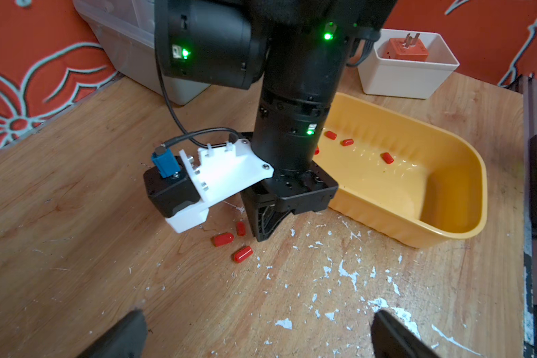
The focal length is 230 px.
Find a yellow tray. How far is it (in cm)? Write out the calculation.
Position in the image: (420, 198)
Endpoints: (383, 233), (423, 122)
Size in the image = sqrt((423 - 383)**2 + (233 - 122)**2) = 118 px
Actual size ~ 16.8 cm
Depth = focal length * actual size / size in the image = 230 * 16.8 / 118 = 32.7 cm
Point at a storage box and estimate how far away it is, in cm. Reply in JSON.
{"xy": [388, 76], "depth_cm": 42.7}
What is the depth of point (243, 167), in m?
0.190
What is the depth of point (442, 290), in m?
0.274
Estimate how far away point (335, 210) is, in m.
0.320
